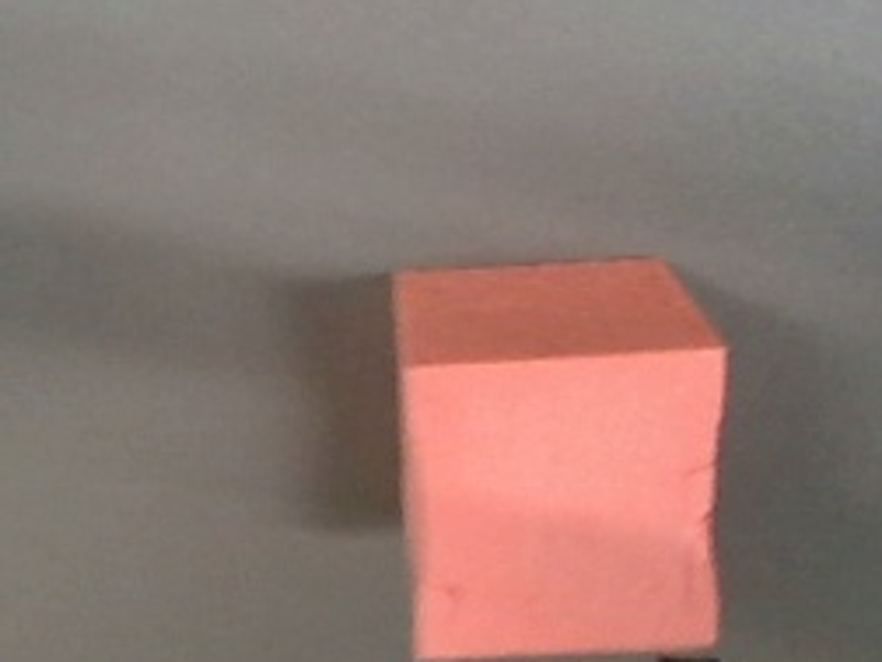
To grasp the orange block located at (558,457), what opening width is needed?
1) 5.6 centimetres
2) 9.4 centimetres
1)
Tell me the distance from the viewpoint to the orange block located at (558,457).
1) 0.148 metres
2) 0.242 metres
2)
